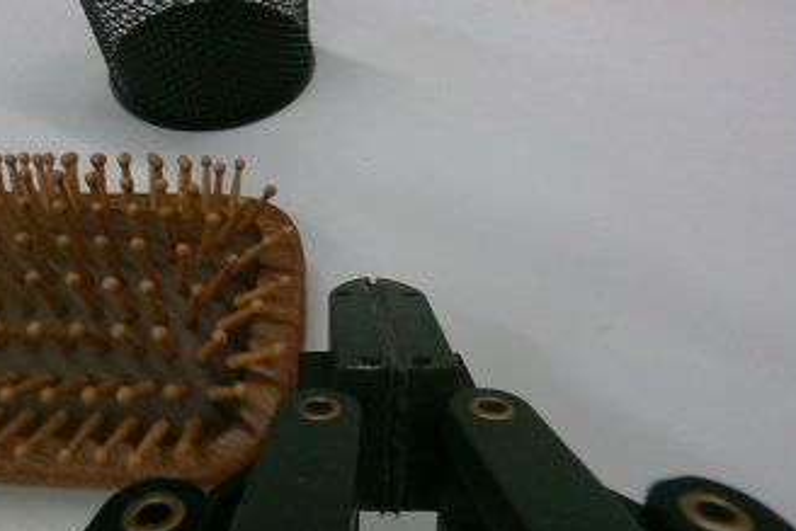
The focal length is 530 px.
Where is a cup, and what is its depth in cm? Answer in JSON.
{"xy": [209, 61], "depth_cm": 17.4}
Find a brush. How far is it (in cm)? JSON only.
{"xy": [32, 328], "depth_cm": 10.2}
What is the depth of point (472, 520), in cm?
6.6
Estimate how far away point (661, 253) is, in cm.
15.9
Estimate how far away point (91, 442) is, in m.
0.096
